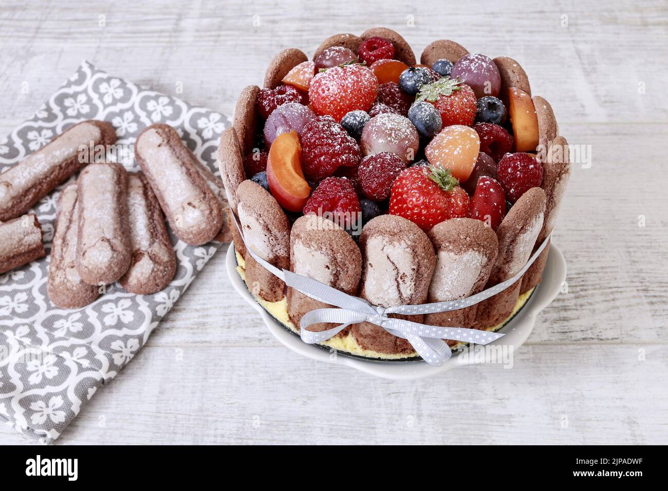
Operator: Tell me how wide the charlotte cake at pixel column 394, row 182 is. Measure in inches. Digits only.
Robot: 7.5
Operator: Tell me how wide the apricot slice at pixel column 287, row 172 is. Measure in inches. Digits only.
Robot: 0.8
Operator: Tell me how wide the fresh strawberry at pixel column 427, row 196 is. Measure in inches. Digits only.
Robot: 1.6
